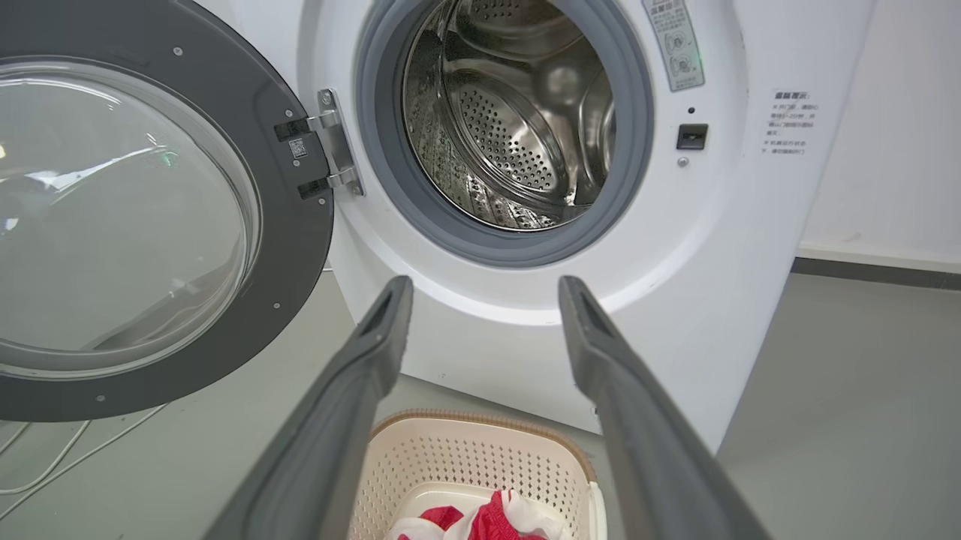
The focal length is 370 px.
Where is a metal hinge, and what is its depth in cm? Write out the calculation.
Location: (335, 142)
Opposite edges: (317, 92), (343, 184)
Size in pixels = sqrt((343 - 317)**2 + (184 - 92)**2) = 96 px
Physical size ~ 11.9 cm
Distance from the camera = focal length * physical size / size in pixels = 370 * 11.9 / 96 = 45.9 cm
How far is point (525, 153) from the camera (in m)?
0.80
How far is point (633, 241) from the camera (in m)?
0.41
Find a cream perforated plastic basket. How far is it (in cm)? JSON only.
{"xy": [480, 458], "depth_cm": 53.9}
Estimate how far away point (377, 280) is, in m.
0.60
